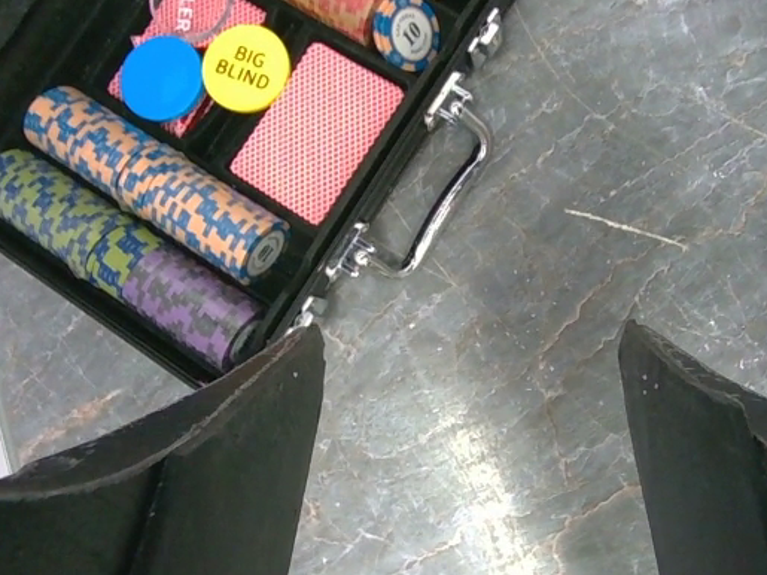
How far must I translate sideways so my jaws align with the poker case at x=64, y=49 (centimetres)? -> Left by 23 centimetres.
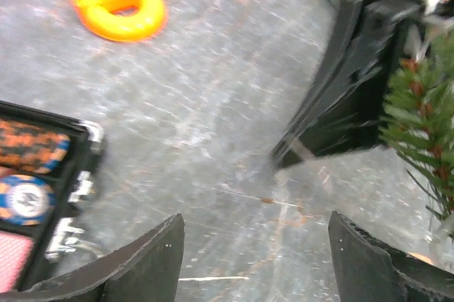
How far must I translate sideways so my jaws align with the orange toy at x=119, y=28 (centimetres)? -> Left by 16 centimetres.
